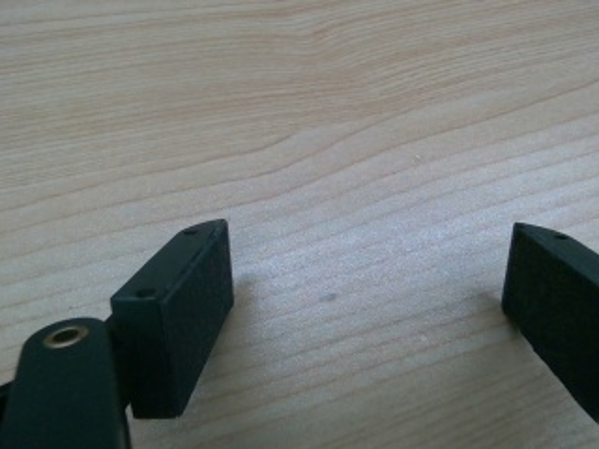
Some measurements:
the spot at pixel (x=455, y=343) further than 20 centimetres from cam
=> No
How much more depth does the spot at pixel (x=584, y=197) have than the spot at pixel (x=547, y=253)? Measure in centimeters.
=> Around 4.6 centimetres
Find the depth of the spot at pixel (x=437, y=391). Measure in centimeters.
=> Around 10.2 centimetres
